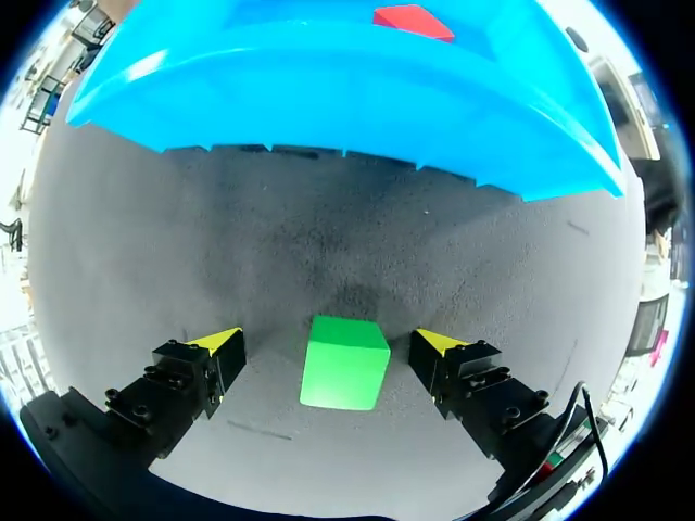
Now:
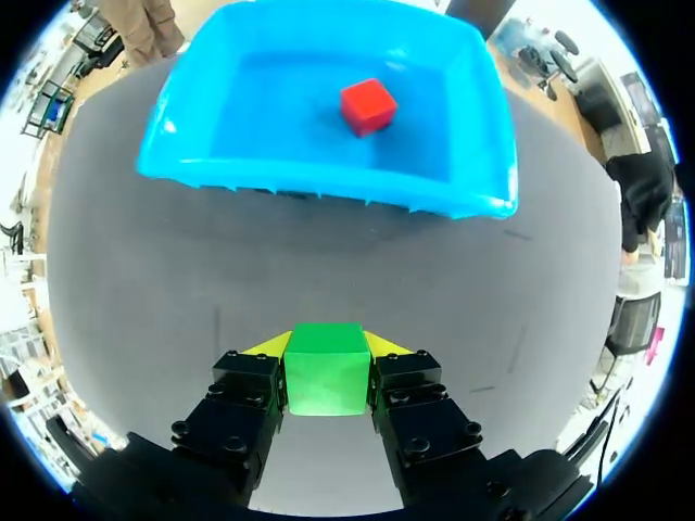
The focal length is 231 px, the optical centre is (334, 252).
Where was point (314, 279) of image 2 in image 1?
[333, 288]
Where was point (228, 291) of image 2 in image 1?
[201, 303]
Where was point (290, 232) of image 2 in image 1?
[294, 212]
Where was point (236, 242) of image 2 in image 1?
[210, 229]
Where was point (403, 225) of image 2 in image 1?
[466, 205]
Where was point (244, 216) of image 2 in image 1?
[223, 188]
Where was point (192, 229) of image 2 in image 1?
[154, 212]
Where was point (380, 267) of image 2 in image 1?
[435, 268]
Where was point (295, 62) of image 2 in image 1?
[305, 2]
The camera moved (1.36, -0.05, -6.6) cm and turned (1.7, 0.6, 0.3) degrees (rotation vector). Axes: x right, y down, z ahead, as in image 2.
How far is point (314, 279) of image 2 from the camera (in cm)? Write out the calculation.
In image 1: (333, 288)
Lens distortion: small
Without the rotation = (333, 288) rotated by (-1.7, -0.6, -0.3) degrees = (331, 295)
Parallax in x = 331 - 314 = 17 px
Pixels from centre = 331 - 334 = -3 px
Depth = (focal length * move right - pixels from centre * move ahead) / parallax = (231 * 1.36 - (-3) * (-6.6)) / 17 = (314.16 - 19.8) / 17 = 294.36 / 17 = 17.3 cm
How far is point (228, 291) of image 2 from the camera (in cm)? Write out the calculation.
In image 1: (201, 303)
Lens distortion: too large to triangulate
Depth: about 17.1 cm
